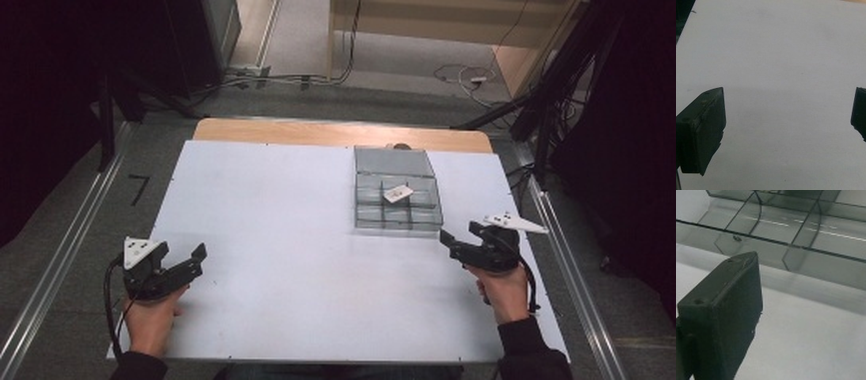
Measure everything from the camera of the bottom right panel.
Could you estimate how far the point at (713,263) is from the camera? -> 240 millimeters
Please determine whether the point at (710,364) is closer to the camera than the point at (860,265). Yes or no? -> Yes
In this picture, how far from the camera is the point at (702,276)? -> 236 millimeters
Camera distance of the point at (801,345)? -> 176 millimeters
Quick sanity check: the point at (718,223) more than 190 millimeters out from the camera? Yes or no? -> Yes
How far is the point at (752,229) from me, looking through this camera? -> 245 millimeters
